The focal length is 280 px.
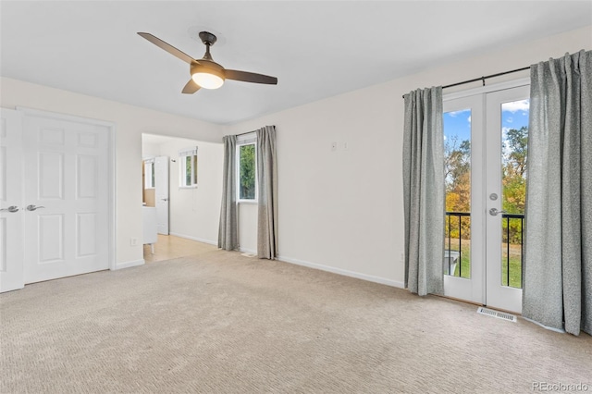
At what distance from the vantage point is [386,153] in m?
3.42

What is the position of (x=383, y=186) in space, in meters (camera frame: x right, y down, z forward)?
(1.07, -0.13, 3.44)

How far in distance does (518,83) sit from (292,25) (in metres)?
2.08

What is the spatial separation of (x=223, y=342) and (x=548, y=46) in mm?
3623

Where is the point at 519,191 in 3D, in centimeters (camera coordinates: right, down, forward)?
(205, -5, 258)

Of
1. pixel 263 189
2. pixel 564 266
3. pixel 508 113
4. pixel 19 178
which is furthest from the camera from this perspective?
pixel 263 189

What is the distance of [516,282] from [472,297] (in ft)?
1.35

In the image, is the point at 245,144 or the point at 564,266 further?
the point at 245,144

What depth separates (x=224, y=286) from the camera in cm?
334

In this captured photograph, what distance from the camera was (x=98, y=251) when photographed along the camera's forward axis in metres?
4.02

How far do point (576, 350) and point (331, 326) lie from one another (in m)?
1.71

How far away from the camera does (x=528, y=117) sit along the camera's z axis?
248 centimetres

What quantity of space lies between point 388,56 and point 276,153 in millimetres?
2375

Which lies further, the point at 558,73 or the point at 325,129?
the point at 325,129

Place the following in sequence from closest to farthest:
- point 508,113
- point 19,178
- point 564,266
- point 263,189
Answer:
point 564,266 < point 508,113 < point 19,178 < point 263,189

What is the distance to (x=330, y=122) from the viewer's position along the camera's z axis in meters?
3.97

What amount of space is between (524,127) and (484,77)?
0.60 meters

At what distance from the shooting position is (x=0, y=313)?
2.56m

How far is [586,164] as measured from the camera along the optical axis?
2.14 metres

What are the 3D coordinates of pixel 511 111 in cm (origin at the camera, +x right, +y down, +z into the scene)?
(200, -79, 261)

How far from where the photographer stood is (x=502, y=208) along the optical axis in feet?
8.73

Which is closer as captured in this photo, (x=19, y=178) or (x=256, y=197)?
(x=19, y=178)

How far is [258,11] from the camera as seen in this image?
2.04 metres
